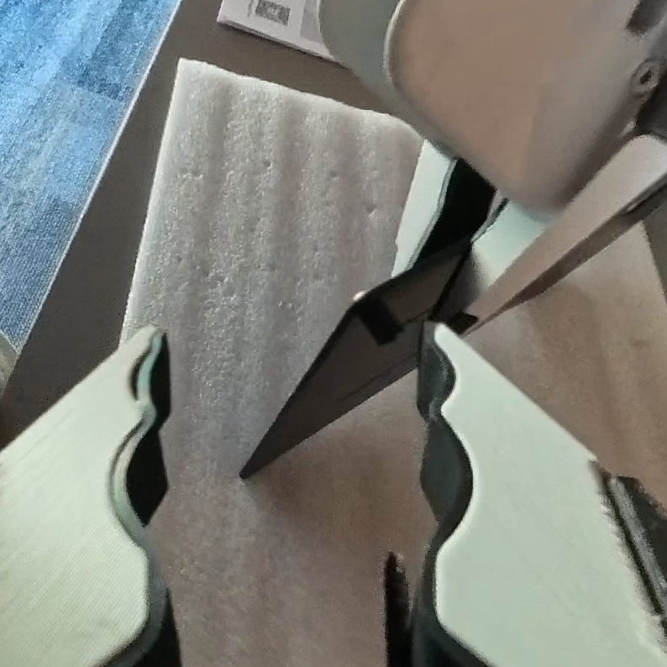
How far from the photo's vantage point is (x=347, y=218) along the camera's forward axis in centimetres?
34.5

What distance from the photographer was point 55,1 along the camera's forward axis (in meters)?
2.098

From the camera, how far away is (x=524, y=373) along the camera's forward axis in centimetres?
32.4

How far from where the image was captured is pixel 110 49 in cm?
204.9

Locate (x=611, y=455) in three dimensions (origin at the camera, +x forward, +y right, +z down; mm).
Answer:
(313, 127, 58)

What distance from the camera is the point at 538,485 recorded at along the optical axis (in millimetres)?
91

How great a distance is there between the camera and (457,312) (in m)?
0.157

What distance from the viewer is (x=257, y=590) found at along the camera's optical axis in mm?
225

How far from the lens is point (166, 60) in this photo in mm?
376

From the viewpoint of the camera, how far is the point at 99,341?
0.263 m

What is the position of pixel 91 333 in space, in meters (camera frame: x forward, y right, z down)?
(0.264, -0.097, 0.001)
